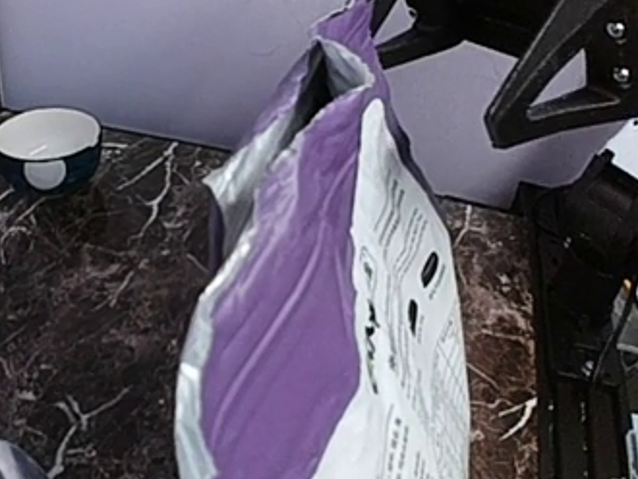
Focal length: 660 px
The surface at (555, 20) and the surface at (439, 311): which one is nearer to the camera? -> the surface at (555, 20)
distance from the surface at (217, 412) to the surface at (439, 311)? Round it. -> 0.20 m
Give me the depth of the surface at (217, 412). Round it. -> 0.10 m
